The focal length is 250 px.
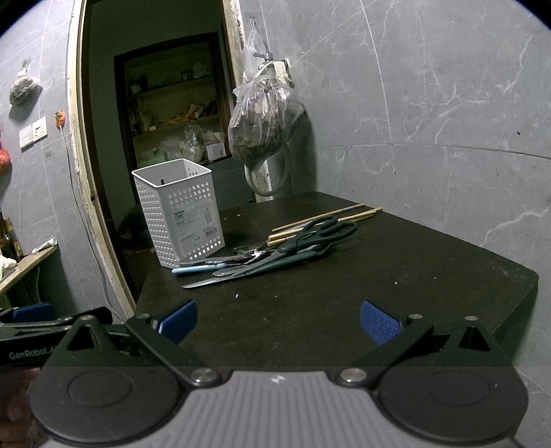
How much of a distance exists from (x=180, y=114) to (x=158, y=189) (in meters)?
1.967

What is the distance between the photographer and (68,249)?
2.665 feet

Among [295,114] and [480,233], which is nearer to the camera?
[480,233]

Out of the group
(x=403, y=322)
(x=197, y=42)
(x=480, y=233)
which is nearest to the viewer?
(x=403, y=322)

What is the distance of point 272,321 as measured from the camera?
24.2 cm

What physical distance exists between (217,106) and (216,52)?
0.521 metres

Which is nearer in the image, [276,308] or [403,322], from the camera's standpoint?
[403,322]

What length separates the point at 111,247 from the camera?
0.931 meters

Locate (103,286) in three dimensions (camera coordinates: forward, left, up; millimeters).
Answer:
(912, 772, -211)

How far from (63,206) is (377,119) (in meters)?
1.135

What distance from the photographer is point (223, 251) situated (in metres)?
0.441

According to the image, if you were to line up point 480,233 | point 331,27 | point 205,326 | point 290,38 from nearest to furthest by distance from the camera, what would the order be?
1. point 205,326
2. point 480,233
3. point 331,27
4. point 290,38

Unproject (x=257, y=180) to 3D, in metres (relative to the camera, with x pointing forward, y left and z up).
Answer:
(1.028, 0.089, 0.240)

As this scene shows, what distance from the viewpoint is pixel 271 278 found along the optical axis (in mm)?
326

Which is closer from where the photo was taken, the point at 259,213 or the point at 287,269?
the point at 287,269

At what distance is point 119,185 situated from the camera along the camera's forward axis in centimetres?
181.2

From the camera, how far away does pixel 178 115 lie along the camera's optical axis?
1.889 metres

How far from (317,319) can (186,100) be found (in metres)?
2.234

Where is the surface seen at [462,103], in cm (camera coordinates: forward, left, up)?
(25.0, -25.6, 18.9)

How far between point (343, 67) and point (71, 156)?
1012 mm

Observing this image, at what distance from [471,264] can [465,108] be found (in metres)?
0.214

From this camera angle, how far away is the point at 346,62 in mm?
458

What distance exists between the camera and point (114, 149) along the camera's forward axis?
171.6 cm
